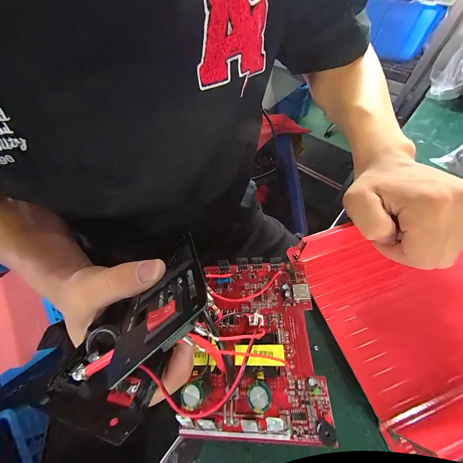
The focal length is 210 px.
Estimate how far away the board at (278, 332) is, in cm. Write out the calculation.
Edge pixels: (256, 260), (256, 442)
Real span ≈ 14.6 cm
Apparent span = 442 − 260 = 182 px
Distance = focal length × real span ÷ apparent span = 210 × 14.6 ÷ 182 = 16.8 cm
